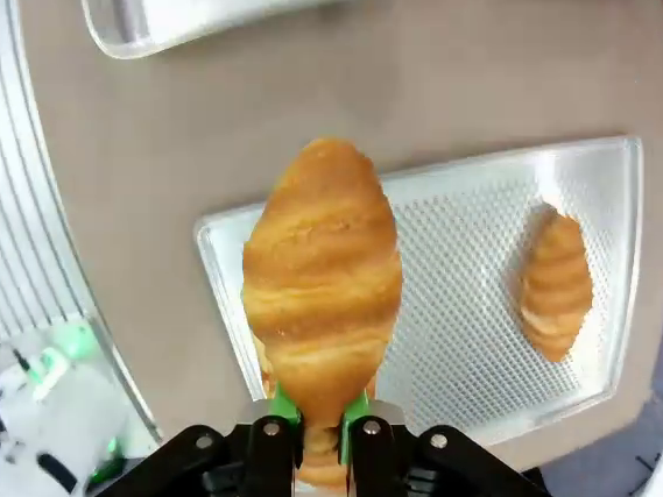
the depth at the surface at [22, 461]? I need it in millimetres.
323 mm
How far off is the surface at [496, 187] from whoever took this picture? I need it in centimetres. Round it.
33 cm
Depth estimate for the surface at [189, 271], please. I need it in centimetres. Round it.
33 cm
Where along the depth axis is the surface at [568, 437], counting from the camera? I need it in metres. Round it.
0.45 m
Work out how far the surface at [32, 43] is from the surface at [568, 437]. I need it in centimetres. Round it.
71 cm
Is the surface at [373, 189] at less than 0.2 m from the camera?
Yep
